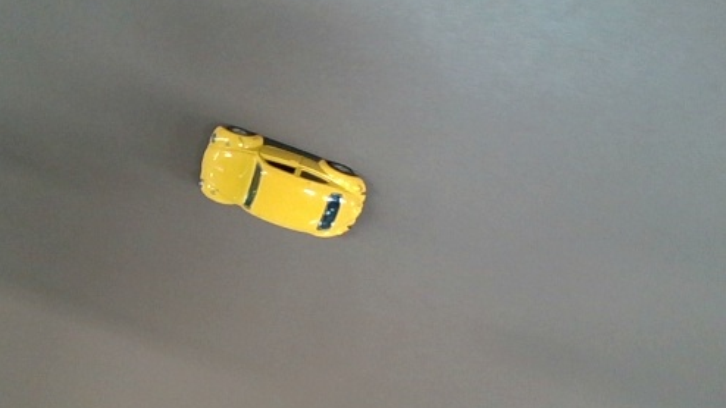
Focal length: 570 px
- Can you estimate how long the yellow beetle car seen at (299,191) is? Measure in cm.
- Around 10.2 cm, longest side.
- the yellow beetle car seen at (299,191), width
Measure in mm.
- 49 mm wide.
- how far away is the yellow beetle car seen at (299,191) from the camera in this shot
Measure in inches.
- Maybe 13.3 in.
